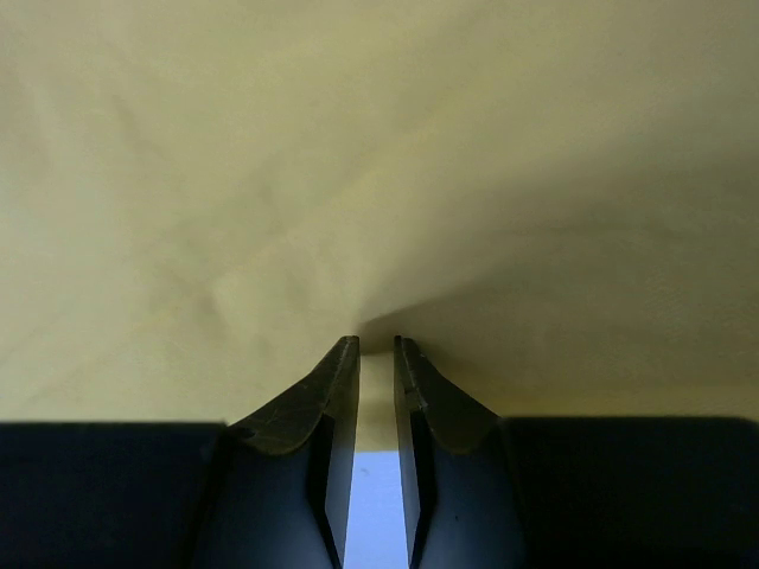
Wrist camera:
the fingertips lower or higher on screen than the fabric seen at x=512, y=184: lower
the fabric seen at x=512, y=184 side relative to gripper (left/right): right
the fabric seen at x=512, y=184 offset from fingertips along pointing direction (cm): 2.0
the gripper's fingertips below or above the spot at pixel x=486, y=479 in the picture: above
